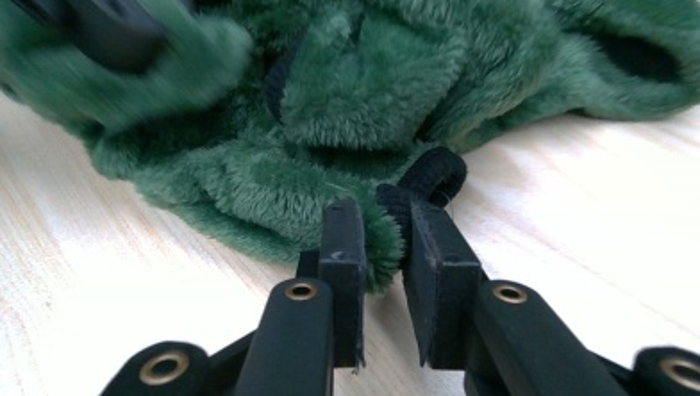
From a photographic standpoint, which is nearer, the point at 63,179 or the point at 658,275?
the point at 658,275

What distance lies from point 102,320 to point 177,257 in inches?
1.15

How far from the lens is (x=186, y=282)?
12.8cm

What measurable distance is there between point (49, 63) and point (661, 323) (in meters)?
0.183

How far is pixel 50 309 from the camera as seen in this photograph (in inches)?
4.93

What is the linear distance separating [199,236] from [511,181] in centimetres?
11.3

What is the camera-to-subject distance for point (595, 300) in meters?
0.117

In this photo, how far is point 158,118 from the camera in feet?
0.358

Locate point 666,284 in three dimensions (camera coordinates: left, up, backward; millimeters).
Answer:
(-96, -26, -118)

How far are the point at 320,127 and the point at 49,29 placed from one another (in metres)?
0.070

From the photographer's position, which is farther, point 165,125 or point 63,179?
point 63,179

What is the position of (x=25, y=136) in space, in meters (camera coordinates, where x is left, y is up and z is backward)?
(0.143, 0.027, -0.168)

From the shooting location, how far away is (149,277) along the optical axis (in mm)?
129

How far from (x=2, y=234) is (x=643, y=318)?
0.717ft

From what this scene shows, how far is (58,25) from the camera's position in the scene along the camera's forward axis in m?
0.077

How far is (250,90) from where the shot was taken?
13.9 cm

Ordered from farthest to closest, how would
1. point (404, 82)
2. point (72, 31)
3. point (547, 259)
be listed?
point (547, 259), point (404, 82), point (72, 31)

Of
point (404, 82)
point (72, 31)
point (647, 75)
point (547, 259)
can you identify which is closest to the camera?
point (72, 31)

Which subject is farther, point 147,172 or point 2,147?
point 2,147

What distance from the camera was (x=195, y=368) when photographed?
0.174 ft

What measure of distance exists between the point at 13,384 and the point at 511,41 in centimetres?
17.7

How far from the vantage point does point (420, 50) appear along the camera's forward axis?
0.102 m

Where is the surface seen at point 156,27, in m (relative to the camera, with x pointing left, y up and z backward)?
(0.040, 0.035, -0.078)
